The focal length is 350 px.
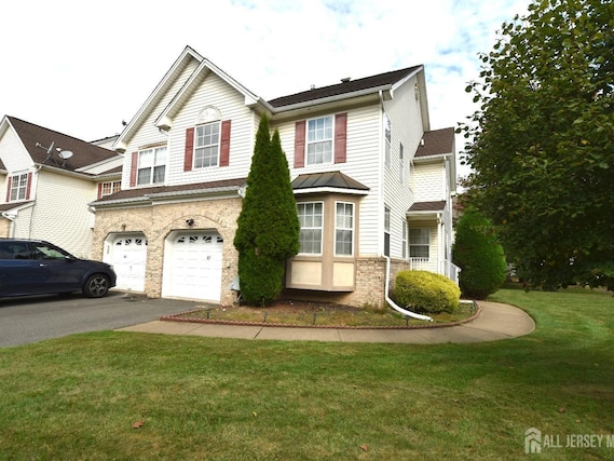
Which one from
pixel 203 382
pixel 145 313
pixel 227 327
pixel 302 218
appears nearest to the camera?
pixel 203 382

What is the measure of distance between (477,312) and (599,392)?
665cm

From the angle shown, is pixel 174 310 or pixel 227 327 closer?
pixel 227 327

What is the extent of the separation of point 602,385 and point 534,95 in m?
3.95

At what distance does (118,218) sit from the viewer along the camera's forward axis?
545 inches

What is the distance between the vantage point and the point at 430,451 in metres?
3.02

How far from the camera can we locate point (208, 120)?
13204 mm

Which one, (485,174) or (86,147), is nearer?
(485,174)

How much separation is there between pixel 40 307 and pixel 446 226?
1518 cm

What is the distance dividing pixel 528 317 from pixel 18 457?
12403 millimetres

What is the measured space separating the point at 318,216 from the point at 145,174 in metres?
8.86

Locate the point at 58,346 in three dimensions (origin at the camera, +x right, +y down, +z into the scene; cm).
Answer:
(-416, 193, 567)

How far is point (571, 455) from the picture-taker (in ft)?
10.4

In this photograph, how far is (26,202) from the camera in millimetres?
17773

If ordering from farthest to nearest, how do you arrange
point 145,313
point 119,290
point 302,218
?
point 119,290, point 302,218, point 145,313

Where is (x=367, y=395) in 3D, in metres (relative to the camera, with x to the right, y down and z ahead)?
(0.70, 1.93, 4.11)

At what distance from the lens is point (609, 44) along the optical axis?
13.5 feet

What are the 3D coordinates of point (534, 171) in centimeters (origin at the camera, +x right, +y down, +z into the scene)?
(246, -64, 387)

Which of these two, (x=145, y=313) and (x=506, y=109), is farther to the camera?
(x=145, y=313)

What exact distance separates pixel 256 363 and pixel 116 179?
60.0ft

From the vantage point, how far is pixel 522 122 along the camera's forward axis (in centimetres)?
449

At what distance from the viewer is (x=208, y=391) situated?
13.2ft

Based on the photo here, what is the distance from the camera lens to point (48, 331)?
22.2ft
